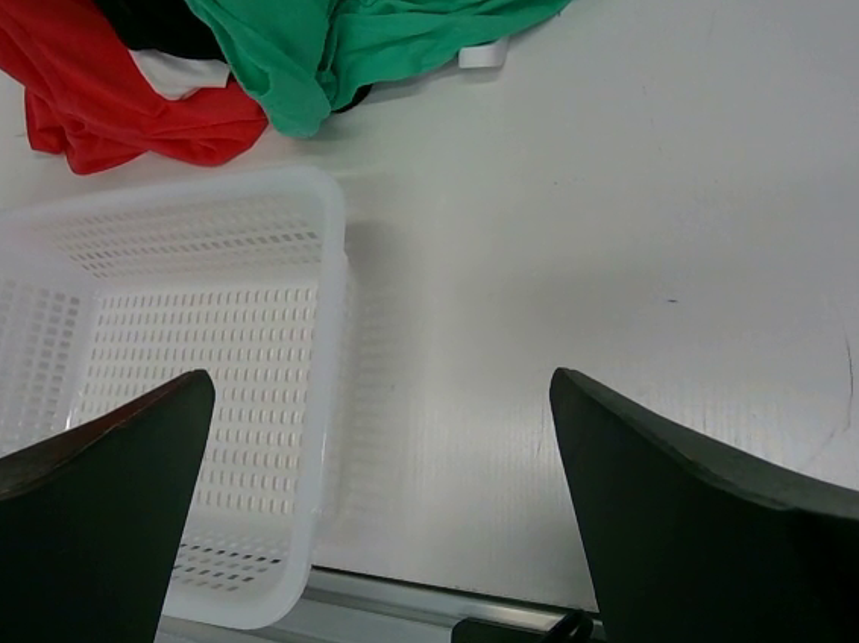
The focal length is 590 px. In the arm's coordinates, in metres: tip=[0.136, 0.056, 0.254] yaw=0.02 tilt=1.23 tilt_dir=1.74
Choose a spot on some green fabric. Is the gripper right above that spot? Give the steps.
Green fabric: at (313, 21)
Spot straight below the gripper: (534, 457)
Gap right in the image: about -0.119 m
Gap up in the image: about 0.301 m
Image right, in the arm's axes = (cos(yaw), sin(yaw)) = (cos(0.02), sin(0.02)) = (1.000, 0.020)
Image up, in the arm's axes = (-sin(yaw), cos(yaw)) = (-0.020, 1.000)
Move = gap right * image right + gap up * image up = -0.119 * (1.000, 0.020) + 0.301 * (-0.020, 1.000) = (-0.125, 0.299) m
New position = tip + move = (0.136, 0.056) + (-0.125, 0.299) = (0.011, 0.355) m
Length of the move = sqrt((-0.125)^2 + 0.299^2) = 0.324 m
Lined up (within 0.02 m)? 0.324 >= 0.02, so no
